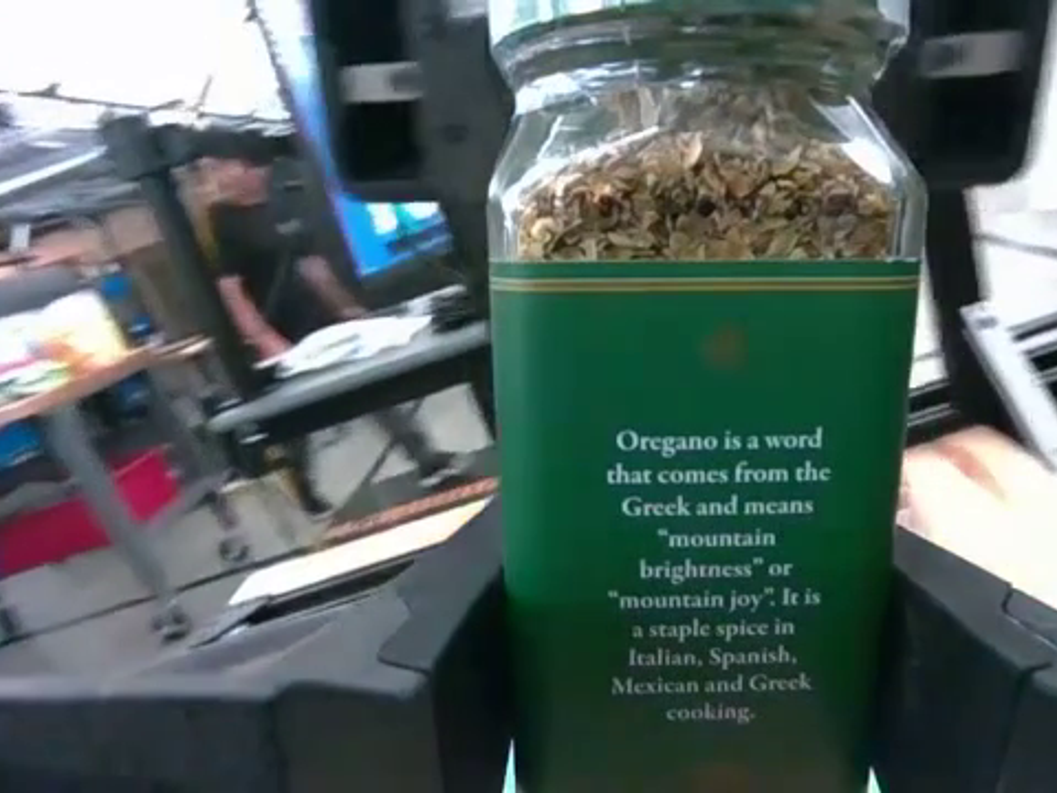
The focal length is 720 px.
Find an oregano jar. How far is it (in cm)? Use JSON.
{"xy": [705, 441], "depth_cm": 7.1}
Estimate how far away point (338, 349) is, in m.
1.081
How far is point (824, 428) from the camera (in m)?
0.070
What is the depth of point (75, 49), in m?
3.937
